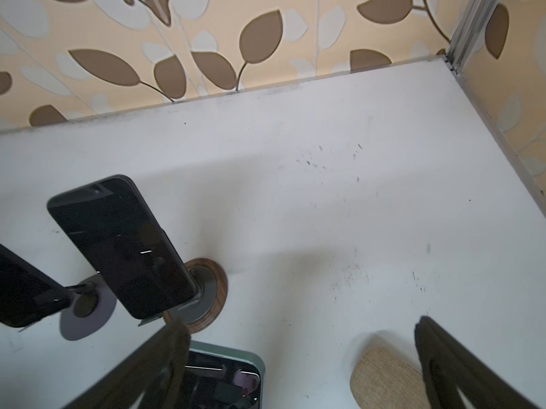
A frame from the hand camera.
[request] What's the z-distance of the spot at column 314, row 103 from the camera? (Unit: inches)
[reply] about 18.4 inches
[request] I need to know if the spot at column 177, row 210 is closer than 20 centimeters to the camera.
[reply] no
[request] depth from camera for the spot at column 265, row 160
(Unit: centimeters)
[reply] about 42.7 centimeters
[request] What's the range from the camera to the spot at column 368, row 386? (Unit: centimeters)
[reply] about 22.4 centimeters
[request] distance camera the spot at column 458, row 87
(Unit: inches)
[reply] about 16.0 inches
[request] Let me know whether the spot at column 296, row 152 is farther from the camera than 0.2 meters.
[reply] yes
